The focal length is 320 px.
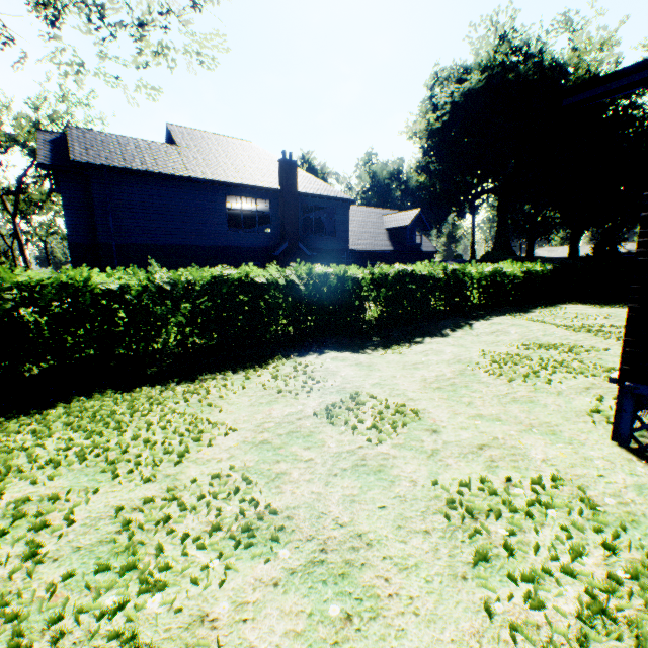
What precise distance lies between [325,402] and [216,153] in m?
19.8

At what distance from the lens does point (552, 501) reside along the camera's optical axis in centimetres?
316

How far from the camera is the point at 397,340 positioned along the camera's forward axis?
1120 centimetres

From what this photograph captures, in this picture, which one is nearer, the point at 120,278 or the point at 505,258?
the point at 120,278

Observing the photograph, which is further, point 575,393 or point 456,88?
point 456,88

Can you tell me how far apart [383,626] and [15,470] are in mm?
4486

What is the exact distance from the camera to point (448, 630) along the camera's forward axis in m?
2.15

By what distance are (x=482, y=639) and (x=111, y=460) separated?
4222 mm

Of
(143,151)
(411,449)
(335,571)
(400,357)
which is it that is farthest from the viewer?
(143,151)

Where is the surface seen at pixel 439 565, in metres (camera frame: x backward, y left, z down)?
(-2.61, -0.94, 1.95)

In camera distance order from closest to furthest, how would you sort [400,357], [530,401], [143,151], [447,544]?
[447,544], [530,401], [400,357], [143,151]

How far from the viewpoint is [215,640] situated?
2.14m

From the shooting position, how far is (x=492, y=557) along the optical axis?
2668 millimetres

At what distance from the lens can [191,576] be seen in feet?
8.30

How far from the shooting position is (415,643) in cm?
209

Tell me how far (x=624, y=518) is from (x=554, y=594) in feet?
4.37

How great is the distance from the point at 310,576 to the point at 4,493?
140 inches

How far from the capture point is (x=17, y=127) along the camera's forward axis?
30844 mm

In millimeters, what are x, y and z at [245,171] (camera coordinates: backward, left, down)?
(-19734, 4779, -9281)

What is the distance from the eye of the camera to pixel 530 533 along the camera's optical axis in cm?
290

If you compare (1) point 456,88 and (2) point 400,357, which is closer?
(2) point 400,357

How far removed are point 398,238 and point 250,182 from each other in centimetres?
1417

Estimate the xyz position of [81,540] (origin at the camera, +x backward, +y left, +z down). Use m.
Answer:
(-2.96, 2.22, 1.98)
